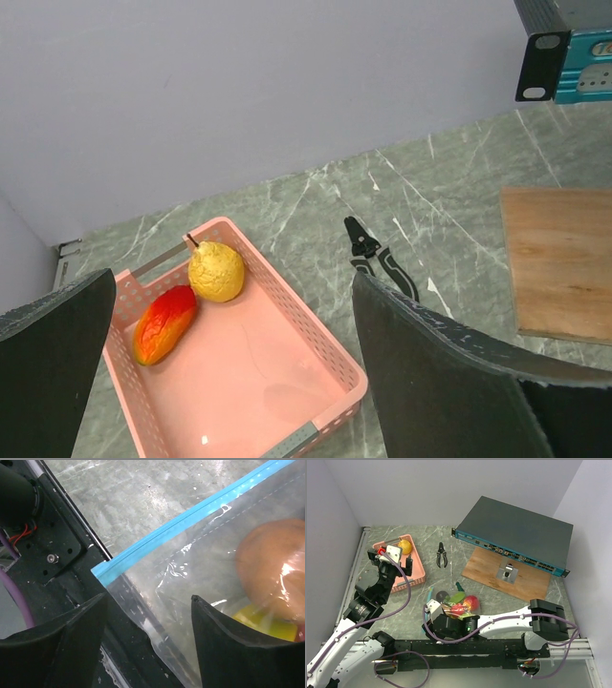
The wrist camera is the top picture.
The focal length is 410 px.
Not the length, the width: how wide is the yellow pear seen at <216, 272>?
7.4 centimeters

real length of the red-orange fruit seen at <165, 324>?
11.2 centimeters

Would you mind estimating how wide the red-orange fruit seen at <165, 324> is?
5.7 centimeters

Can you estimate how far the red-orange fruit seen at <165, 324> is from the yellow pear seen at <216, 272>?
8.8 centimeters

